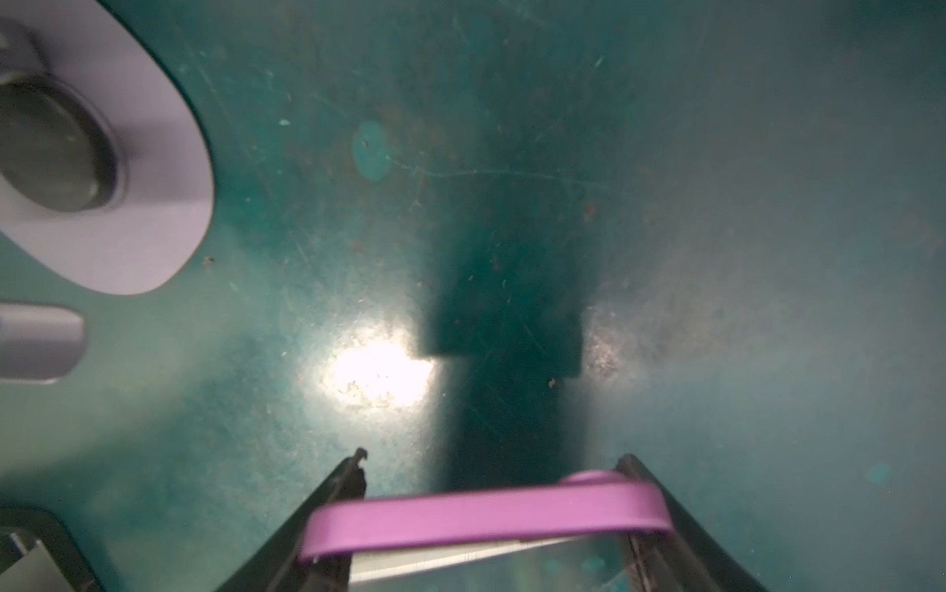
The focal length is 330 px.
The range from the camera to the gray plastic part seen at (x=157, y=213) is 10 centimeters.
